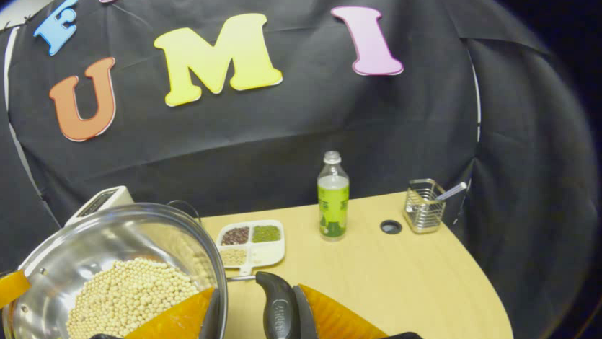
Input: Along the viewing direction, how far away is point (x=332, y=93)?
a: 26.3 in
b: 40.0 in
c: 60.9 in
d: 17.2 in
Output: a
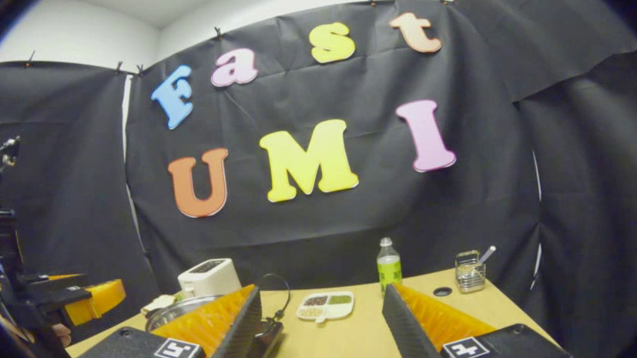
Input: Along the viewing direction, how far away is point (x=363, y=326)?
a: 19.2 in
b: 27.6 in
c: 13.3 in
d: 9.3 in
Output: a
